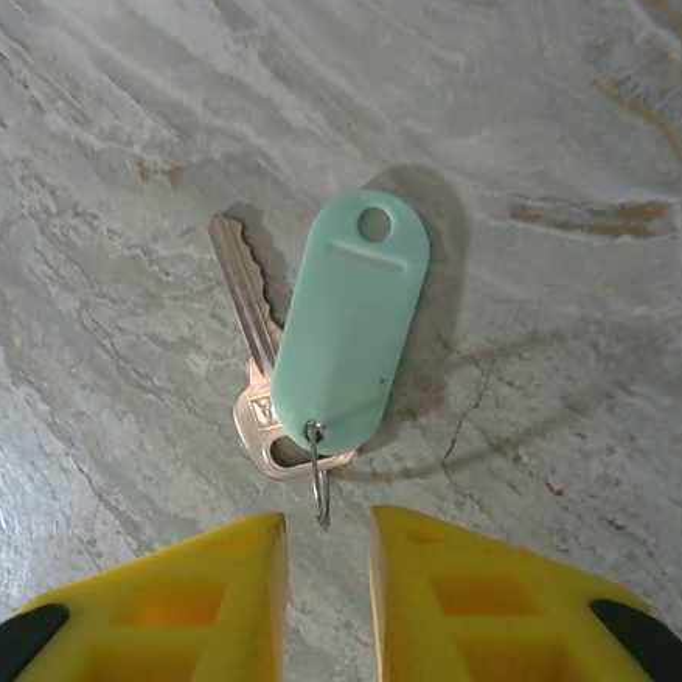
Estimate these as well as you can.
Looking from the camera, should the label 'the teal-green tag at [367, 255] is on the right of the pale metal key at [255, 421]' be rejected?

no

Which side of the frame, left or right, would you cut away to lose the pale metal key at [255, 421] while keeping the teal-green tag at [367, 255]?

left

